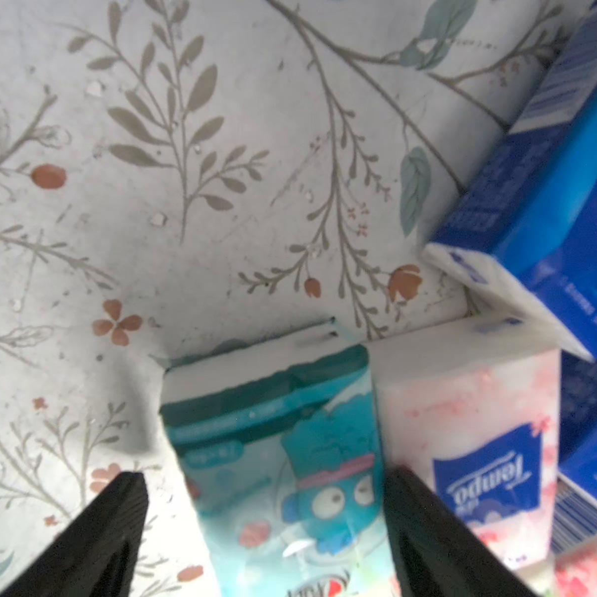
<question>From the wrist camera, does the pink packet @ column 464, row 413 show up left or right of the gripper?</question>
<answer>right</answer>
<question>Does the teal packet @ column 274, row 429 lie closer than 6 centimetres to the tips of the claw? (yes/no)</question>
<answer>yes</answer>
